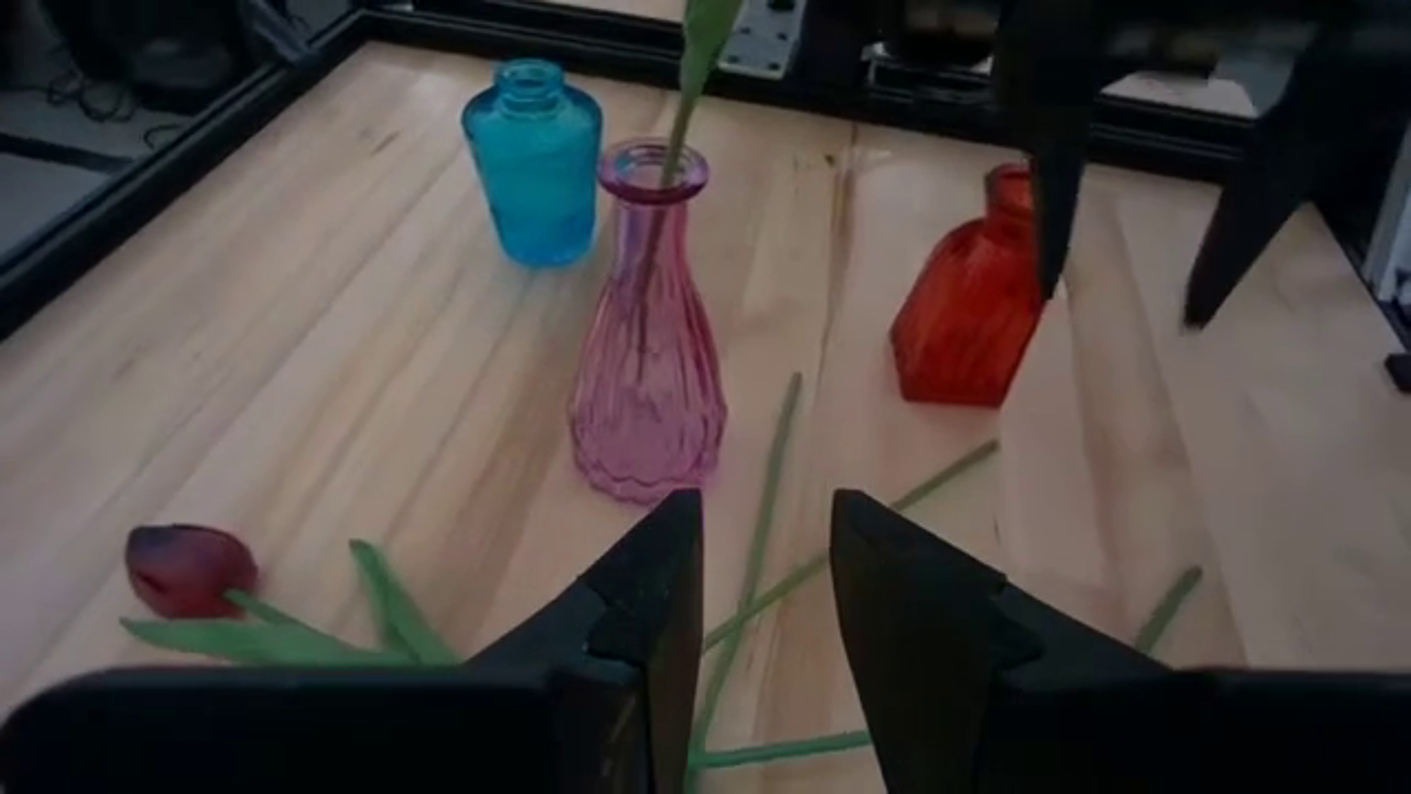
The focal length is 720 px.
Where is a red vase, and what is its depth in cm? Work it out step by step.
Position in the image: (966, 318)
Edge pixels: (924, 264), (1039, 315)
Span in the image = √((1039 - 924)² + (315 - 264)²) = 126 px
Physical span ≈ 5.6 cm
Depth = focal length × physical span / span in the image = 720 × 5.6 / 126 = 32.0 cm
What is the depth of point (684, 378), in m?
0.272
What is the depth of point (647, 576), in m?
0.075
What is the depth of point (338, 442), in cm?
31.8
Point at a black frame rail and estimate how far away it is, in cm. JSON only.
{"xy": [1173, 142], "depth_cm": 51.7}
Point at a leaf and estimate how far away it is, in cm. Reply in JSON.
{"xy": [404, 629], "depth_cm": 26.0}
